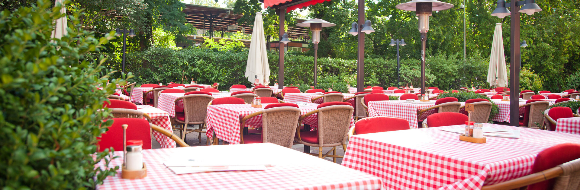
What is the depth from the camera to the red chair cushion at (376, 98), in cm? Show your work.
Opposite edges: (364, 101), (388, 96)
Real span parallel to the image plane ≈ 38.5 cm
Apparent span = √((388 − 364)² + (101 − 96)²) = 25 px
Focal length ≈ 380 px
Depth = focal length × real span / apparent span = 380 × 38.5 / 25 = 585.2 cm
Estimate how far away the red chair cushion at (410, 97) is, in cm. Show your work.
Opposite edges: (399, 97), (418, 97)
Real span parallel to the image plane ≈ 31.3 cm
Apparent span = 418 − 399 = 19 px
Depth = focal length × real span / apparent span = 380 × 31.3 / 19 = 626.0 cm
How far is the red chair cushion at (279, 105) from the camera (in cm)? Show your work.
Opposite edges: (265, 106), (298, 105)
Real span parallel to the image plane ≈ 31.4 cm
Apparent span = √((298 − 265)² + (106 − 105)²) = 33 px
Depth = focal length × real span / apparent span = 380 × 31.4 / 33 = 361.6 cm
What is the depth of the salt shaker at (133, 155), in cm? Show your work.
Opposite edges: (134, 139), (134, 170)
Real span parallel to the image plane ≈ 10.0 cm
Apparent span = 170 − 139 = 31 px
Depth = focal length × real span / apparent span = 380 × 10.0 / 31 = 122.6 cm
